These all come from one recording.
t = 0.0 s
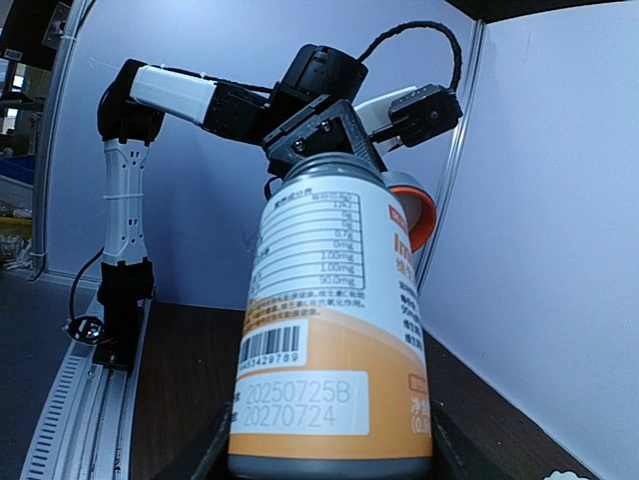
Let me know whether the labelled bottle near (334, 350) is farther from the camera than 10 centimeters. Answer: no
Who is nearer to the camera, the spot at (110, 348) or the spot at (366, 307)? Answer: The spot at (366, 307).
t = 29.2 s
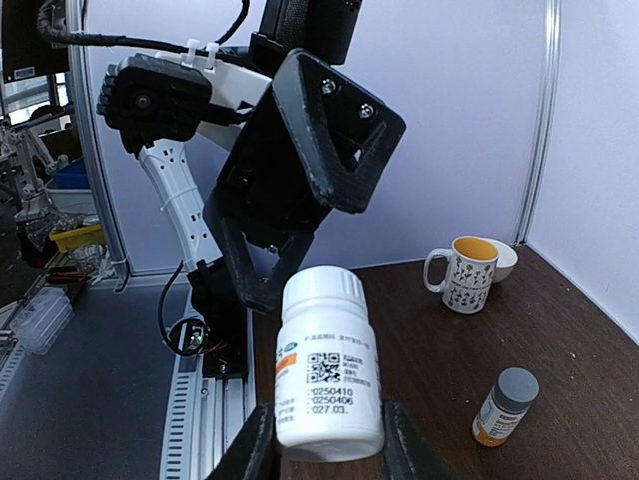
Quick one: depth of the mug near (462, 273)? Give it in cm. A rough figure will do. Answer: About 54 centimeters from the camera.
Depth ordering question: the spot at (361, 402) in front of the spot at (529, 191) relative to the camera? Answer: yes
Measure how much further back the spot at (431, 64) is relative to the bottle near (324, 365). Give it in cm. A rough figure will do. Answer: Approximately 51 centimeters.
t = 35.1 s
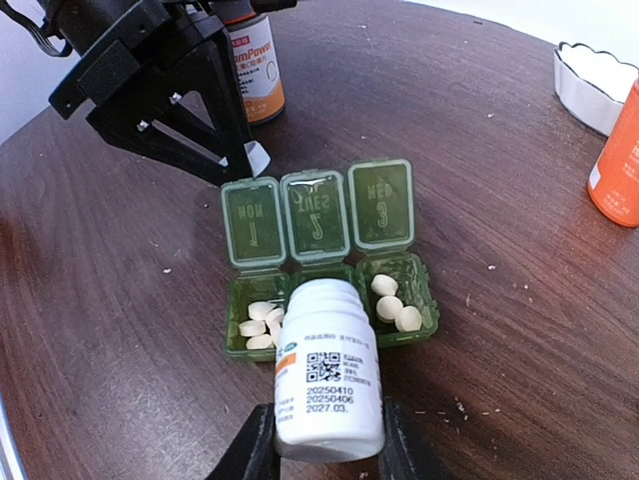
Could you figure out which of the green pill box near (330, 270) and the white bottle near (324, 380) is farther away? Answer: The green pill box lies farther out.
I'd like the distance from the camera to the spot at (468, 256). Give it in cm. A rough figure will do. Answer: Depth: 17 centimeters.
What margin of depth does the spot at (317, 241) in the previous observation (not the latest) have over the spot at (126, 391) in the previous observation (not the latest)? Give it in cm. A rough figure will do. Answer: The spot at (317, 241) in the previous observation (not the latest) is farther by 32 centimeters.
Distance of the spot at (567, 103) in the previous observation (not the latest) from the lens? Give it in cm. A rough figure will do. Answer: It's roughly 61 centimeters from the lens.
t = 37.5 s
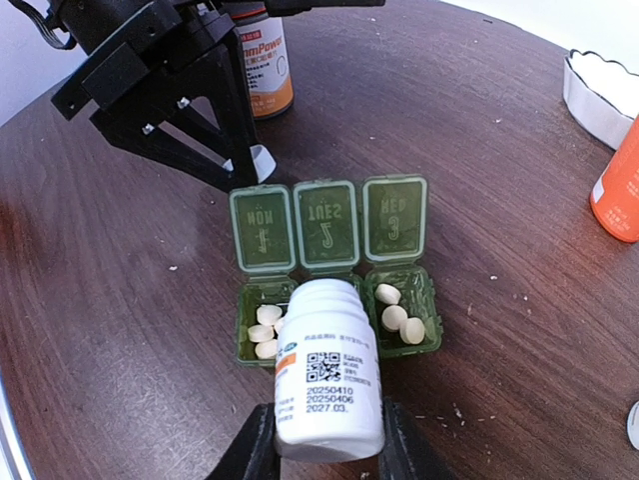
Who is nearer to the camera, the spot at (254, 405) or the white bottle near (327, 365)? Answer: Looks like the white bottle near (327, 365).
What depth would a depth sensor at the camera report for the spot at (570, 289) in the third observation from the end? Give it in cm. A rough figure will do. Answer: I'd estimate 62 centimeters.
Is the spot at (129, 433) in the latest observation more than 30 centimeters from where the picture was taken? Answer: no
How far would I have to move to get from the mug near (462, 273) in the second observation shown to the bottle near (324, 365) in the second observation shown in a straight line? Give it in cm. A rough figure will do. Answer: approx 51 centimeters
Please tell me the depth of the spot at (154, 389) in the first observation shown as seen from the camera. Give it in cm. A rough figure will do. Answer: Approximately 43 centimeters.
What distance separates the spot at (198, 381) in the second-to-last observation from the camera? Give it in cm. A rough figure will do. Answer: Roughly 14 centimeters.
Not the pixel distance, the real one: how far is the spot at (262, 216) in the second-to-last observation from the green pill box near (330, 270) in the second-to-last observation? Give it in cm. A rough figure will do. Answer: 4 centimeters or so.
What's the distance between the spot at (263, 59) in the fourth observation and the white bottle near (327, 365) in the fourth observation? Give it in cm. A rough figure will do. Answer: Estimated: 21 centimeters.
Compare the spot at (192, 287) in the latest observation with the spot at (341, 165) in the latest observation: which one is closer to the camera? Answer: Should be the spot at (192, 287) in the latest observation.
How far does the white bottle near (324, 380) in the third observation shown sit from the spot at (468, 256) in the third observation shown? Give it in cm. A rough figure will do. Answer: Around 12 centimeters, point to point.
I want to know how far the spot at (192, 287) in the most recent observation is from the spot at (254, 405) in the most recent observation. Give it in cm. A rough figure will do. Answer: approx 7 centimeters
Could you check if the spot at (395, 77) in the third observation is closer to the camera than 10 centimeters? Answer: no
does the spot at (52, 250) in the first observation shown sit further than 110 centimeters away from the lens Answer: no
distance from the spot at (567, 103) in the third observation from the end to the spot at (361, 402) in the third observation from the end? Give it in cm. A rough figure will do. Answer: Best guess: 86 centimeters.
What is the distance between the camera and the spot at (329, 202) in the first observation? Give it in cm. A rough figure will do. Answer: I'd estimate 9 centimeters.
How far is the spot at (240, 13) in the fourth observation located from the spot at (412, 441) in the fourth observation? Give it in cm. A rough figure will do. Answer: approx 24 centimeters
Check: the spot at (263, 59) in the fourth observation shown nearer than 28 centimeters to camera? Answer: yes
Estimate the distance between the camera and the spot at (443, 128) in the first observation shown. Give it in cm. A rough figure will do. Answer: About 24 centimeters.
